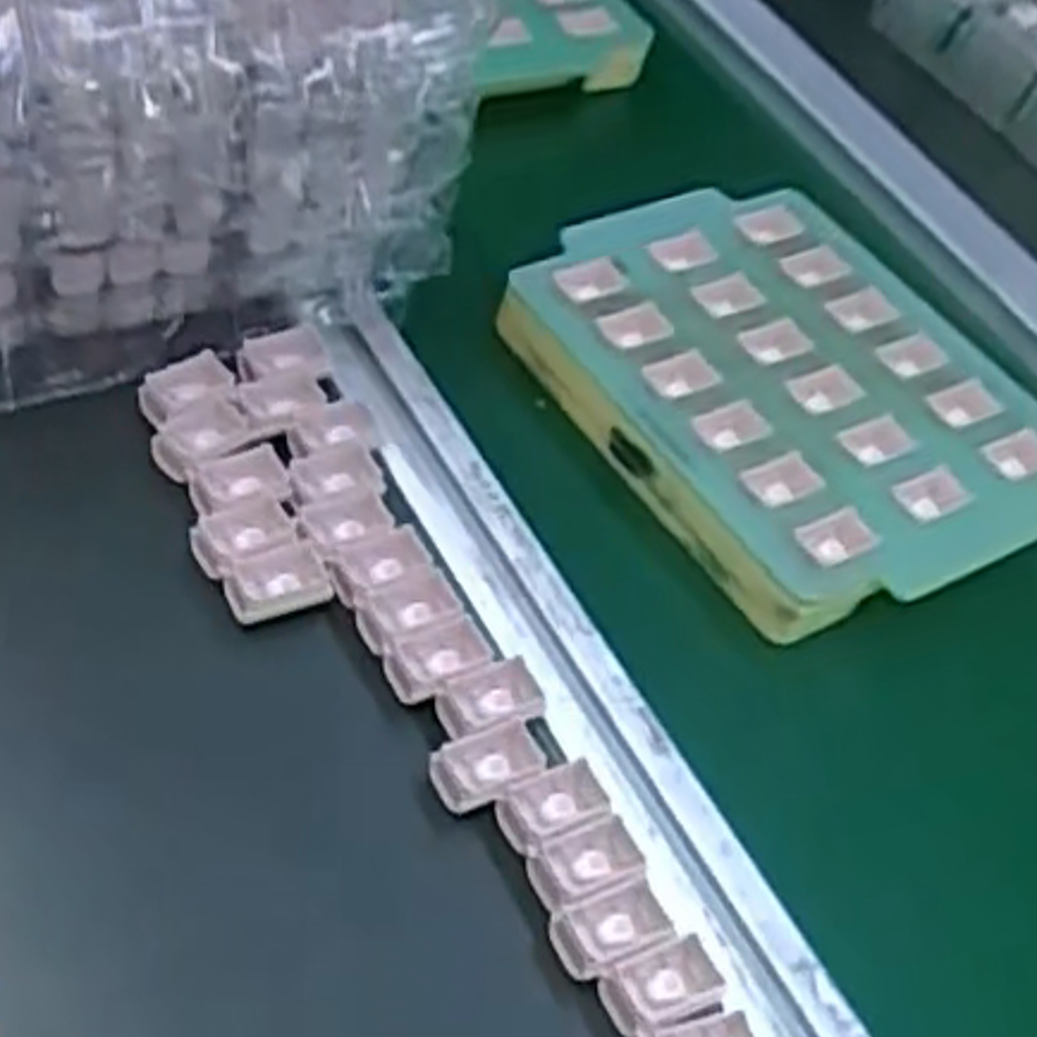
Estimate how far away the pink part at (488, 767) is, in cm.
47.4
